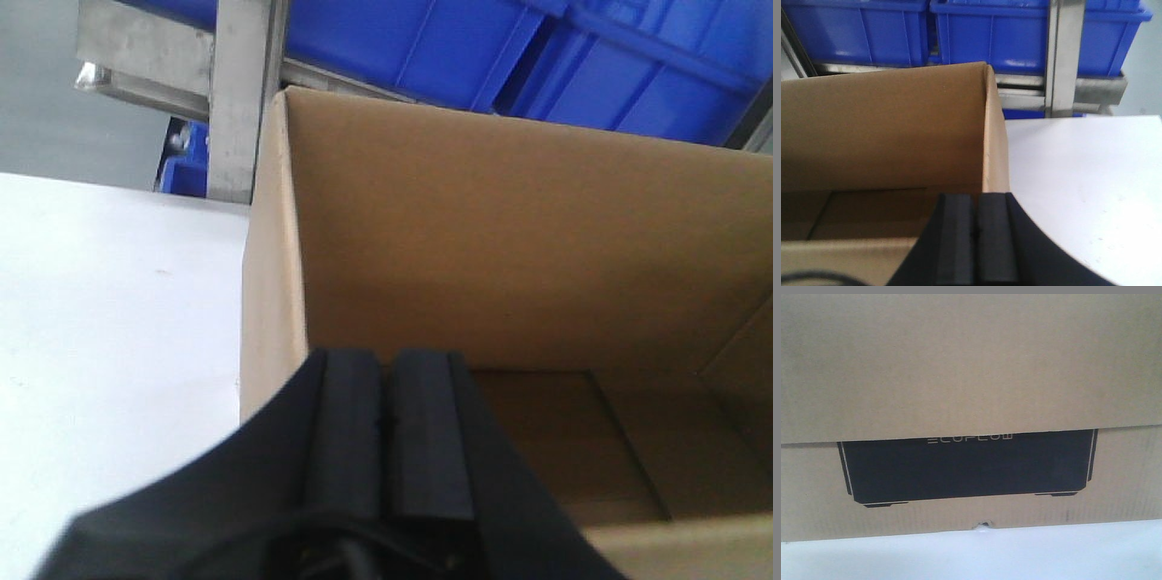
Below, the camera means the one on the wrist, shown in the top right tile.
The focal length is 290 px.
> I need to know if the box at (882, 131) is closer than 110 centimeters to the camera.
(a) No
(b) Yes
b
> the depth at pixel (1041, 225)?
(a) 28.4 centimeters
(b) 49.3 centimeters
b
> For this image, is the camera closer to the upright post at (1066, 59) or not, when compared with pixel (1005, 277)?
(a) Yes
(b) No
b
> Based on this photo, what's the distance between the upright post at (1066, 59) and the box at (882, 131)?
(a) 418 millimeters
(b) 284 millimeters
a
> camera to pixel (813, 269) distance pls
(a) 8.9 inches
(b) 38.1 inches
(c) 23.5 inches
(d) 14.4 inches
a
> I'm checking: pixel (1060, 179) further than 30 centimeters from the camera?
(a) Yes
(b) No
a
